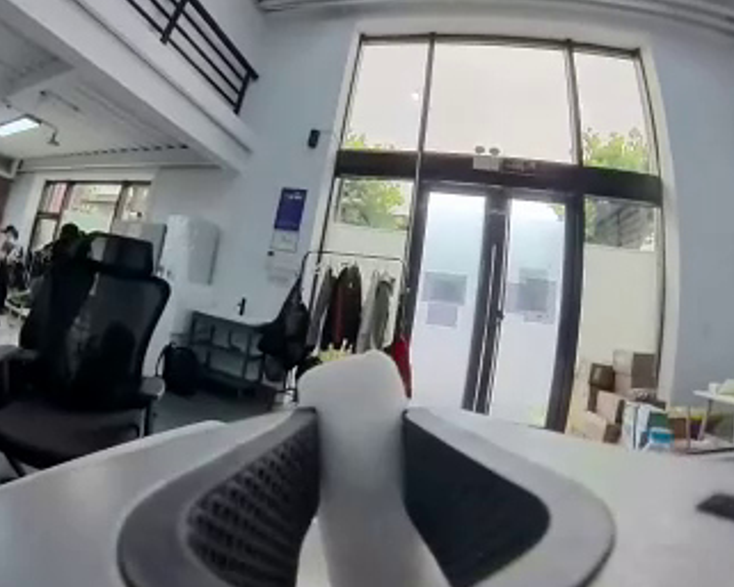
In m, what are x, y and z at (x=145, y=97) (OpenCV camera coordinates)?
(-1.770, -1.509, 2.169)

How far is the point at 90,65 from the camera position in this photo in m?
1.68

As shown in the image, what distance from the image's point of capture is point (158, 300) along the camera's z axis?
138.3 cm

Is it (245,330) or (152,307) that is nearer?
(152,307)

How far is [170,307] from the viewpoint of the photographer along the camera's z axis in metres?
3.00

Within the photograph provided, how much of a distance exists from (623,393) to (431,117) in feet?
10.95

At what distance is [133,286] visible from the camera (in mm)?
1342

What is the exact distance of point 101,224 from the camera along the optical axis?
4182 mm

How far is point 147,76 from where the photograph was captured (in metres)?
2.12

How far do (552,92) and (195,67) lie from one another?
398.2 cm

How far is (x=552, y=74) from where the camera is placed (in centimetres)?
334.6

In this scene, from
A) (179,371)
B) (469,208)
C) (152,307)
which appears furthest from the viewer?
(469,208)

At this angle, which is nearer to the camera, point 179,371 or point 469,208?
point 179,371

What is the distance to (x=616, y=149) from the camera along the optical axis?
317.0 centimetres

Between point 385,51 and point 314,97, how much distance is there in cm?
121.6

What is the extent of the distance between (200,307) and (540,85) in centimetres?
456.4

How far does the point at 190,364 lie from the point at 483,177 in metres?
3.42

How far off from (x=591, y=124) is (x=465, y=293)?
2465mm

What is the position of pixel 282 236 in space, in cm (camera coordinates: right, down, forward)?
(-86.8, -57.6, 343.4)

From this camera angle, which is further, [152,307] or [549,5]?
[549,5]

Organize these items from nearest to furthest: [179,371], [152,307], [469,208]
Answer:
[152,307]
[179,371]
[469,208]

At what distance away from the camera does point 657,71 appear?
9.225ft

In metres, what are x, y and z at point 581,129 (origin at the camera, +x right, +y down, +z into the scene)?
(2.448, -1.794, 3.247)
